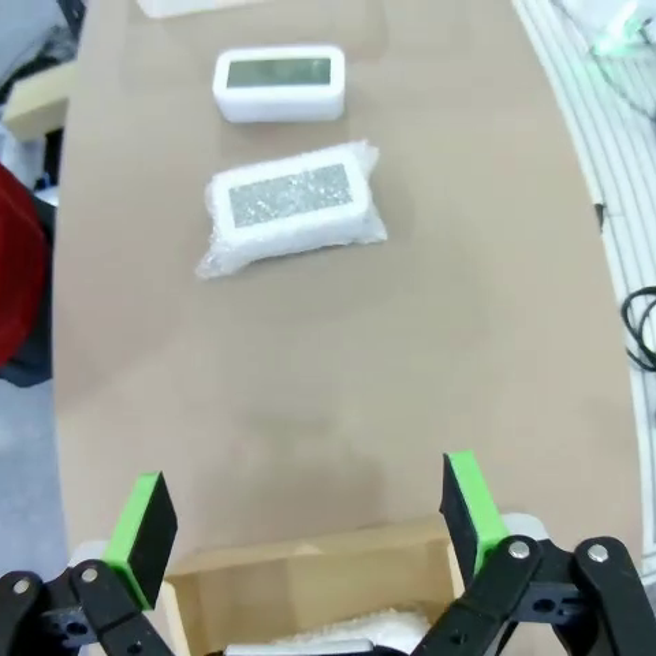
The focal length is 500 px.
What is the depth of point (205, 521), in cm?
44.6
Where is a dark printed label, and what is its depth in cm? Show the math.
Position in the image: (293, 207)
Edges: (231, 208), (347, 182)
Size in pixels = sqrt((347 - 231)**2 + (208 - 182)**2) = 119 px
Real size ~ 10.7 cm
Distance from the camera = focal length * real size / size in pixels = 500 * 10.7 / 119 = 45.0 cm
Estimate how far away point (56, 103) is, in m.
1.327
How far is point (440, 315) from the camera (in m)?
0.460
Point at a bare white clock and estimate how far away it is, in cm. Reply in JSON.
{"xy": [279, 81], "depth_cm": 46.6}
